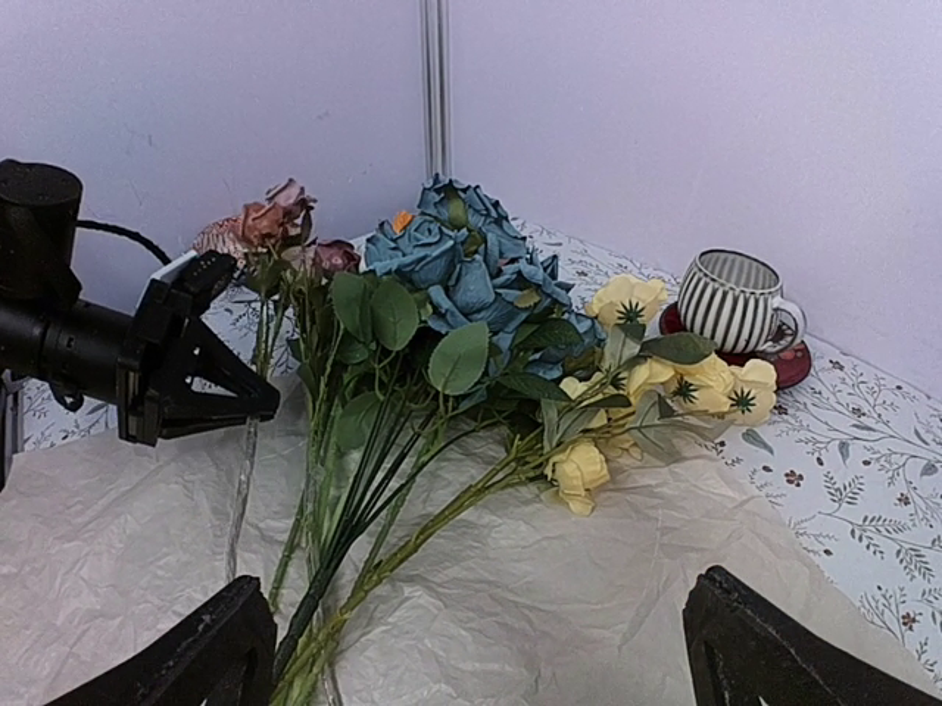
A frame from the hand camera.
[request] If the gripper's lateral error is its position minus the mug's, with rightward positive in the camera view, is that error positive or negative?
[reply] Negative
[request] If the camera panned right, would the mug's distance from the centre of the view grow?
[reply] No
